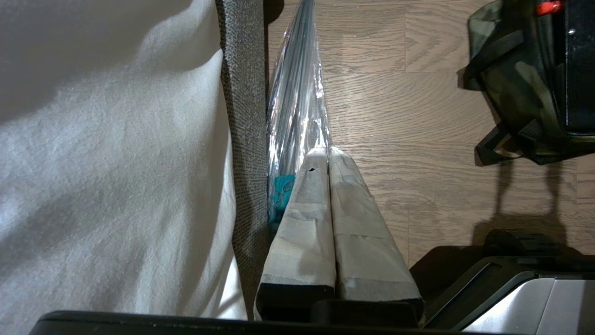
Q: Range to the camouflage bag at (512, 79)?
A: I'd say 49.5 cm.
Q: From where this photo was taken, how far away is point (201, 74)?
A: I'd say 21.3 cm.
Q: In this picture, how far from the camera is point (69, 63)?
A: It's about 10.2 cm away.
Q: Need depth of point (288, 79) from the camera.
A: Close to 56.2 cm.
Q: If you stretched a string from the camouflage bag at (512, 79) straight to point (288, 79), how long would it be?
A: 37.8 cm or so.
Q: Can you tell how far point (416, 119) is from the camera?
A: About 57.6 cm.
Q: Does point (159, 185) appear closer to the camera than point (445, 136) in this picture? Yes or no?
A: yes
